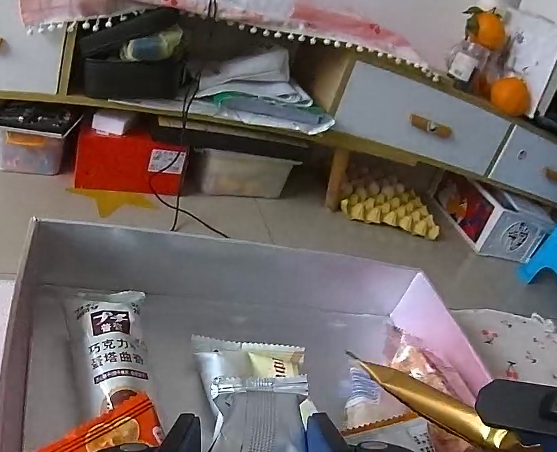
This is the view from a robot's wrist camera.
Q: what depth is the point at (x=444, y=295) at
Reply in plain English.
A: Seen from the camera, the point at (x=444, y=295) lies at a depth of 1059 mm.
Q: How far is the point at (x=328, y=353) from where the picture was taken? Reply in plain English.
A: Judging by eye, the point at (x=328, y=353) is 291 mm from the camera.
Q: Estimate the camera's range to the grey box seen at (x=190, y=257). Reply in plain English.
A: Judging by eye, the grey box seen at (x=190, y=257) is 276 mm from the camera.
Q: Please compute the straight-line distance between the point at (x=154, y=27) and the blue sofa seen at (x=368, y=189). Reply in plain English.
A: No blue sofa in view, so I can't say.
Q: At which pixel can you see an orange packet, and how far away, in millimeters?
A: (x=104, y=434), 146 mm
